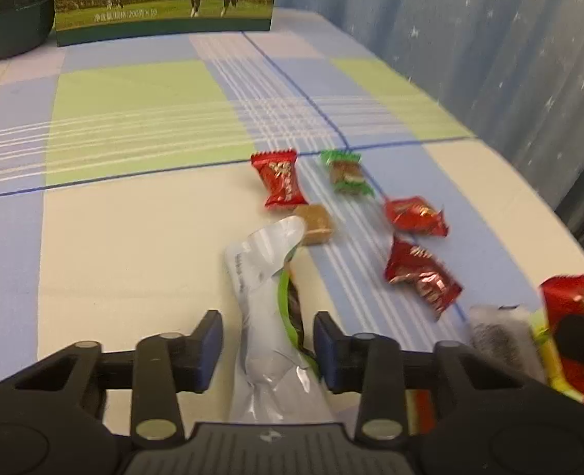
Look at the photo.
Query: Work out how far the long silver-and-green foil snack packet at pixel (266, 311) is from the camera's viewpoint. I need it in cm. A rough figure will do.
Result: Looks like 15 cm.
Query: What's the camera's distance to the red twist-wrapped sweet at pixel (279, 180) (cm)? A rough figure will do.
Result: About 23 cm.
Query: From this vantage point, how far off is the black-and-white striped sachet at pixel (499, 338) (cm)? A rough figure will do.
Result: Roughly 17 cm from the viewpoint.
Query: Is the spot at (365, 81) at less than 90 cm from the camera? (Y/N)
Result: Y
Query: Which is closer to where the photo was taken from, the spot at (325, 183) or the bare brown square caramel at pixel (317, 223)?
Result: The closer one is the bare brown square caramel at pixel (317, 223).
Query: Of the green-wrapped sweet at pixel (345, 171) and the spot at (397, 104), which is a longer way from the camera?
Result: That's the spot at (397, 104).
